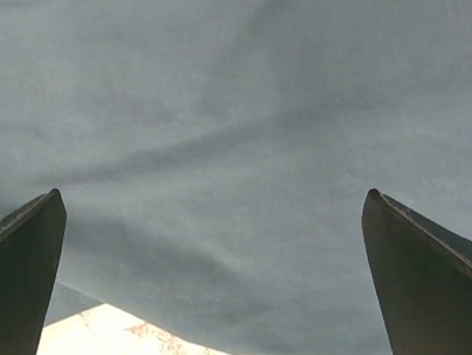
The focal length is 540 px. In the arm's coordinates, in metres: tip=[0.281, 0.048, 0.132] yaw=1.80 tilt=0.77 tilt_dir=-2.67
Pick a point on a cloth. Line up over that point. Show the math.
Cloth: at (212, 21)
Going straight down, the gripper lands at: (267, 145)
Error right in the picture ~ -0.027 m
Error up in the picture ~ 0.061 m
Picture right, in the arm's axes = (cos(yaw), sin(yaw)) = (cos(1.80), sin(1.80)) = (-0.227, 0.974)
Picture up, in the arm's axes = (-sin(yaw), cos(yaw)) = (-0.974, -0.227)
Move = error right * picture right + error up * picture up = -0.027 * (-0.227, 0.974) + 0.061 * (-0.974, -0.227) = (-0.053, -0.040) m
New position = tip + move = (0.281, 0.048) + (-0.053, -0.040) = (0.228, 0.008) m
Length of the move = sqrt((-0.053)**2 + (-0.040)**2) = 0.066 m
Lined up before moving (within 0.02 m)? 0.066 >= 0.02, so no
